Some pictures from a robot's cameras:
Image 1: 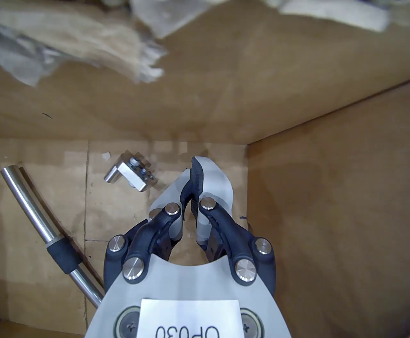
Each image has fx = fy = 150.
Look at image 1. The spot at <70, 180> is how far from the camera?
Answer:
40.8 centimeters
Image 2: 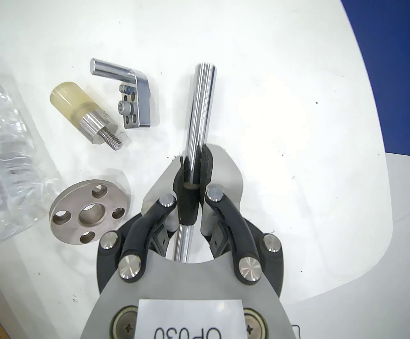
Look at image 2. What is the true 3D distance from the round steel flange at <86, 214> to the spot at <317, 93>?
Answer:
21.4 centimeters
